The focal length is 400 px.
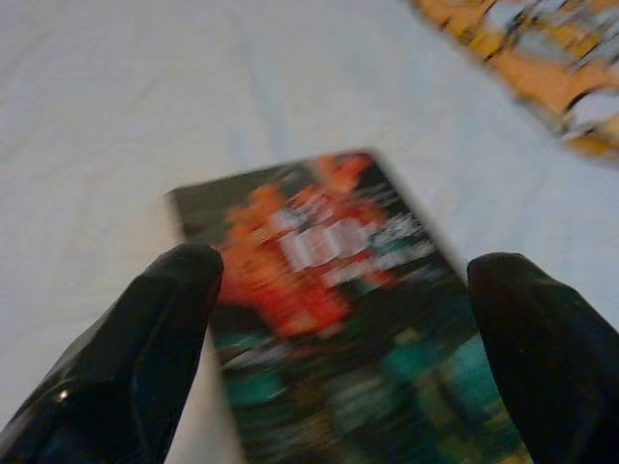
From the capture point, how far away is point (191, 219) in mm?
222

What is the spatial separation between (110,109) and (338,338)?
9.78 inches

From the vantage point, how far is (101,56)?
1.162 ft

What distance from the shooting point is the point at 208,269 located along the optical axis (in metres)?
0.091

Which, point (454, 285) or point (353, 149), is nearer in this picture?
point (454, 285)

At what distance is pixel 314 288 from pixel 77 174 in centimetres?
17.0

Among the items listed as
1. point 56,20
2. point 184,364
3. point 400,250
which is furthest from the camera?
point 56,20

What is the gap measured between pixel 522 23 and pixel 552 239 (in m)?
0.397

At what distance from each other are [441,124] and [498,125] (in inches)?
2.25

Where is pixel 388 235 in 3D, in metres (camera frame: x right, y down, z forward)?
(0.044, 0.001, 0.229)

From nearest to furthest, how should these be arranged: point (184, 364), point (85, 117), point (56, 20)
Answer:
1. point (184, 364)
2. point (85, 117)
3. point (56, 20)

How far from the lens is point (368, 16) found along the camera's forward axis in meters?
0.501

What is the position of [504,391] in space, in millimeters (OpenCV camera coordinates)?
(40, 33, 82)

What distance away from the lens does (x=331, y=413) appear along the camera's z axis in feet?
0.535

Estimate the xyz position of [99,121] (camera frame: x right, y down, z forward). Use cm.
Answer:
(-15.6, -8.3, 28.9)

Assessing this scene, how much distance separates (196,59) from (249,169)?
0.172m

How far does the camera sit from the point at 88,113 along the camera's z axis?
0.294 metres

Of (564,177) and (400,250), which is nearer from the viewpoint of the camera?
(400,250)

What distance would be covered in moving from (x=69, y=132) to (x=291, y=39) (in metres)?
0.256

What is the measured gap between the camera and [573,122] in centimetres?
37.1

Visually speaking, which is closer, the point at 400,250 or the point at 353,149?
the point at 400,250

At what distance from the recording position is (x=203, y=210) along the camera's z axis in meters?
0.227

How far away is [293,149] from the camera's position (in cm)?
29.4
